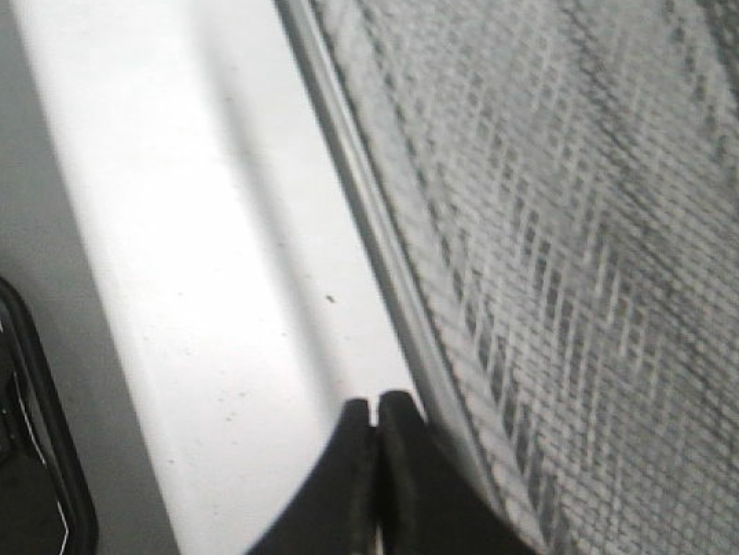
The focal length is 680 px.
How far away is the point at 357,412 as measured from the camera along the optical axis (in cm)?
10.7

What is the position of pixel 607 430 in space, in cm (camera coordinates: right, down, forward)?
(7.3, 4.7, 21.1)

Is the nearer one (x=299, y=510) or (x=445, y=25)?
(x=299, y=510)

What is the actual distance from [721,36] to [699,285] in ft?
0.29

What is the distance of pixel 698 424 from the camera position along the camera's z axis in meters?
0.22

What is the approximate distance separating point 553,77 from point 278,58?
0.09m

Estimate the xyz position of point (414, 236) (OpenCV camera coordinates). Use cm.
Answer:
(1.4, -1.3, 21.3)

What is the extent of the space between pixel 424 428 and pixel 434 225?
0.394 ft

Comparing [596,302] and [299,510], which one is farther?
[596,302]

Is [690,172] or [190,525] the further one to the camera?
[690,172]

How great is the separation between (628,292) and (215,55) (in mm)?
152

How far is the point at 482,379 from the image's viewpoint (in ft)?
0.68

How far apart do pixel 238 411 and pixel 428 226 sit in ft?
0.27

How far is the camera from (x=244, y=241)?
0.21 meters

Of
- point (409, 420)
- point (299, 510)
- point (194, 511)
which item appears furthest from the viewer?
point (194, 511)

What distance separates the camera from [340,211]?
0.21 metres

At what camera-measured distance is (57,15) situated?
0.21 metres

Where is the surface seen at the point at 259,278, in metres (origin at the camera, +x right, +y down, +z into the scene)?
(-0.034, 0.000, 0.207)

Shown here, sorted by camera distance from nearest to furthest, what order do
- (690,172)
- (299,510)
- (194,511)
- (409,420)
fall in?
(299,510) → (409,420) → (194,511) → (690,172)

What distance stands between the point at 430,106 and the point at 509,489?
120 millimetres

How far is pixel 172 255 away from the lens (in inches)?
8.02

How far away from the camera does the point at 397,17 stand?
0.701 ft

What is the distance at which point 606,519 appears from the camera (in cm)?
20.8
